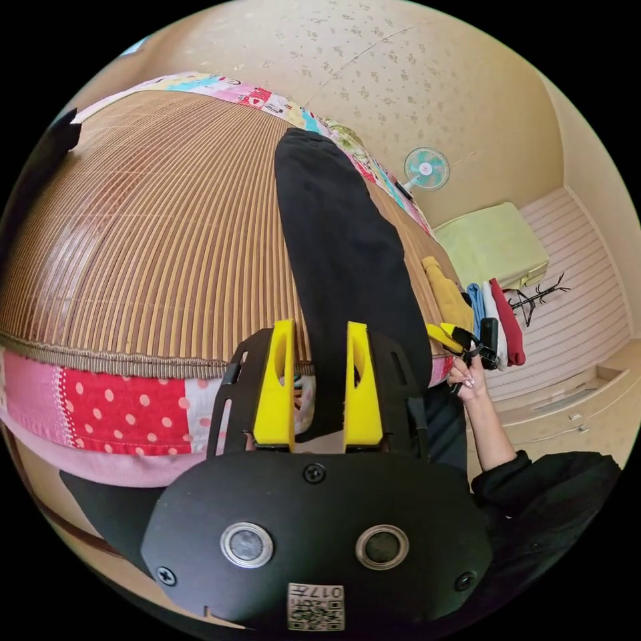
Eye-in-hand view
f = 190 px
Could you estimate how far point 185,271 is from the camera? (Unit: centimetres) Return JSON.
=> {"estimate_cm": 14.4}
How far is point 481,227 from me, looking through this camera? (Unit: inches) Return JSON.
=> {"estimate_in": 65.4}
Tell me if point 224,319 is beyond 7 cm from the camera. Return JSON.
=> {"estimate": true}
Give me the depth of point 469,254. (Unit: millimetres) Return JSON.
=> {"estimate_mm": 1784}
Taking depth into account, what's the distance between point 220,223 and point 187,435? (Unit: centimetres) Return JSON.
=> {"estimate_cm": 21.9}
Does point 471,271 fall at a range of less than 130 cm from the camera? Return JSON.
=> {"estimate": false}
